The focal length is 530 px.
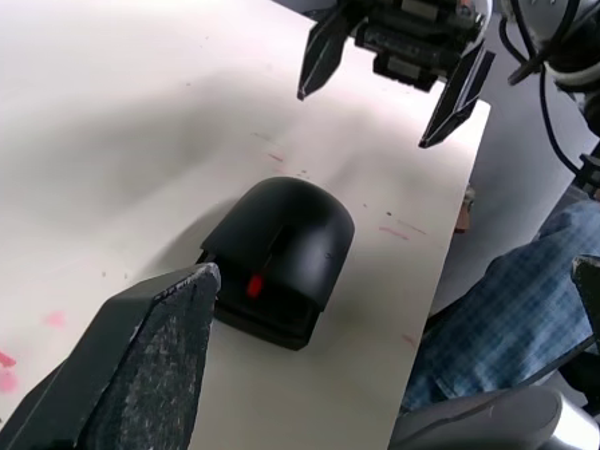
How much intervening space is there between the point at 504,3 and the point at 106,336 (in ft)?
1.146

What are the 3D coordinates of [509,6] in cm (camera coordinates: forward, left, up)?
(33.3, -13.8, 14.4)

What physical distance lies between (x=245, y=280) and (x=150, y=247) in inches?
2.06

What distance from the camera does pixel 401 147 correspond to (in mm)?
473

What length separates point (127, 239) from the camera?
0.813 feet

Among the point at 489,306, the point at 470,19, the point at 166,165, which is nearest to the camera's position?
the point at 470,19

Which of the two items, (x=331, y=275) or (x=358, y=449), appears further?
(x=331, y=275)

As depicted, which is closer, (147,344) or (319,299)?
(147,344)

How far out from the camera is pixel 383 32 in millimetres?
289

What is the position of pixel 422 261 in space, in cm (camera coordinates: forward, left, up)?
(32.3, -7.7, -2.3)

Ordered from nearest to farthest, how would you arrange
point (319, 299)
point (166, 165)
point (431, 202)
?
point (319, 299) < point (166, 165) < point (431, 202)

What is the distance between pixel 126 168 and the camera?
0.969 ft

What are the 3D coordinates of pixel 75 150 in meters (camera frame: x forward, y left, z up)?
(0.294, 0.120, 0.040)

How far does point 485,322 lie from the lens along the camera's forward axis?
3.095ft

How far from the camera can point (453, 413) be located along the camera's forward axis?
18.24 inches

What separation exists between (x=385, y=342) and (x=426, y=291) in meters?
0.061

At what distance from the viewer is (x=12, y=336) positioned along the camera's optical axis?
0.186m

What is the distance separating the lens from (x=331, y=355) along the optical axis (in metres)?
0.229

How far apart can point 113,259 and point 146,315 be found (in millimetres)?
170

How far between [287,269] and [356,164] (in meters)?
0.205

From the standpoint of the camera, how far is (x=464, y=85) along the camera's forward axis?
245 millimetres

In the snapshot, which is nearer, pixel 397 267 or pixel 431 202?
pixel 397 267
